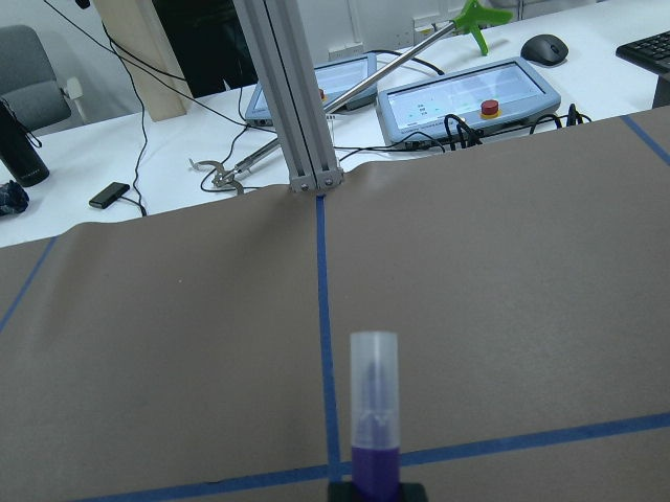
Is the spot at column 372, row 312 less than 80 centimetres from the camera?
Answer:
yes
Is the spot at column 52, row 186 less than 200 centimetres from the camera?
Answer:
yes
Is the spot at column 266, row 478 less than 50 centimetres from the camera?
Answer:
yes
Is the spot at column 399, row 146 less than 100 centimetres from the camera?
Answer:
yes
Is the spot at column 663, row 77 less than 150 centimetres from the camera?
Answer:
yes
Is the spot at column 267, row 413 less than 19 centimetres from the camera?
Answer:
no
